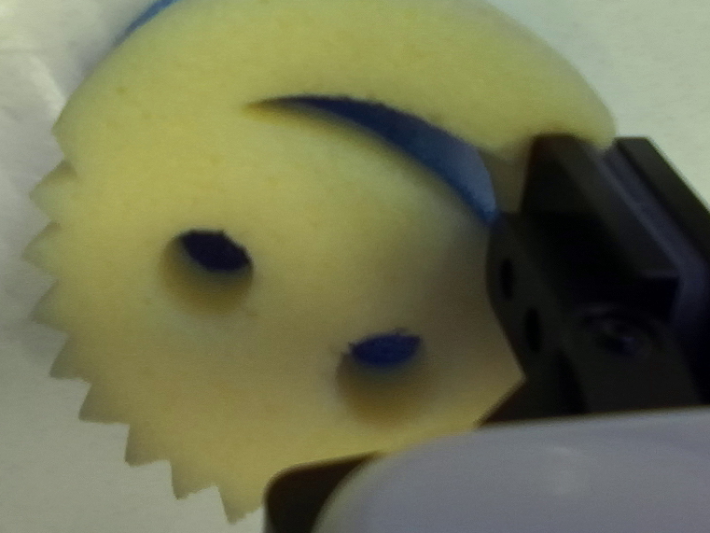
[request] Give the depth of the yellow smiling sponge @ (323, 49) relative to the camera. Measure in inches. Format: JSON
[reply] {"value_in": 5.6}
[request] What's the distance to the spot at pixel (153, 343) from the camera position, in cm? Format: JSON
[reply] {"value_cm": 16.6}
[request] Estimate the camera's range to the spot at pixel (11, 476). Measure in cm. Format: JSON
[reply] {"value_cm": 22.5}
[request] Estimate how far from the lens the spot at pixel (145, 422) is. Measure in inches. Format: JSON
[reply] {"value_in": 6.9}
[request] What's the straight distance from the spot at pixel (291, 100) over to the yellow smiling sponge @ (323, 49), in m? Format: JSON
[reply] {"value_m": 0.011}
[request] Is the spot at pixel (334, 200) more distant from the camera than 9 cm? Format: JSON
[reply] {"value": true}
